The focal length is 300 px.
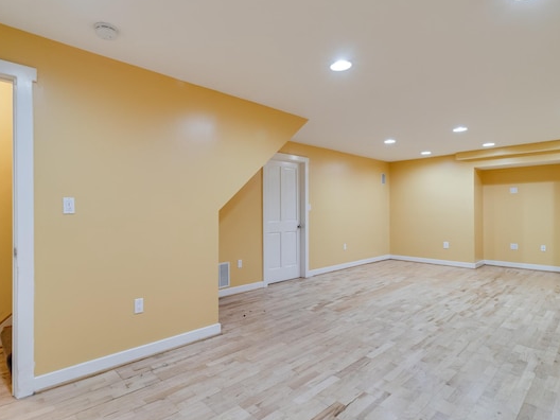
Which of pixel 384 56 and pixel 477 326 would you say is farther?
pixel 477 326

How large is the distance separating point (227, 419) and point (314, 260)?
13.0 ft

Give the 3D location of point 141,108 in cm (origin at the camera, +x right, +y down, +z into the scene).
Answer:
(-116, -84, 241)

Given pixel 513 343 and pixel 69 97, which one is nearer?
pixel 69 97

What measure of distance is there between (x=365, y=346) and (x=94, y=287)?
2.38 m

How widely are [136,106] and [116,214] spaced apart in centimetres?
91

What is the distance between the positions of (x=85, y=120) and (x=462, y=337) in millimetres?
3881

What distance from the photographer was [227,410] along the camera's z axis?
1.83m

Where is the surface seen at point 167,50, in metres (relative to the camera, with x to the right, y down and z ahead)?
(-0.85, -1.19, 2.17)

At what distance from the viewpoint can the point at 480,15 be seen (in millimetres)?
1926

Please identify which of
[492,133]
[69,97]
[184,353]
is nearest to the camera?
[69,97]

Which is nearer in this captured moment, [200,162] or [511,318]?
[200,162]

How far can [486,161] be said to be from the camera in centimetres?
631

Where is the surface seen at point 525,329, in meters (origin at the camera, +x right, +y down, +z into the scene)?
(2.55, 1.25, 3.32)

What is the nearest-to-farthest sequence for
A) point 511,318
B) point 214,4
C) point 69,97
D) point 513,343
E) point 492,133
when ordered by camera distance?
1. point 214,4
2. point 69,97
3. point 513,343
4. point 511,318
5. point 492,133

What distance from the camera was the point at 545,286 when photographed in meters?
5.08

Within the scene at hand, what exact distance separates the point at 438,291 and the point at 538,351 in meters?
1.93

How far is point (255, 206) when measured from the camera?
15.1ft

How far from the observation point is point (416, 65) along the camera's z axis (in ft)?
8.34

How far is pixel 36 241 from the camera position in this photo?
6.23ft

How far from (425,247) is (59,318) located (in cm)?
703

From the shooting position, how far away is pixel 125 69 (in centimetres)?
233

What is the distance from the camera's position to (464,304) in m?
4.08
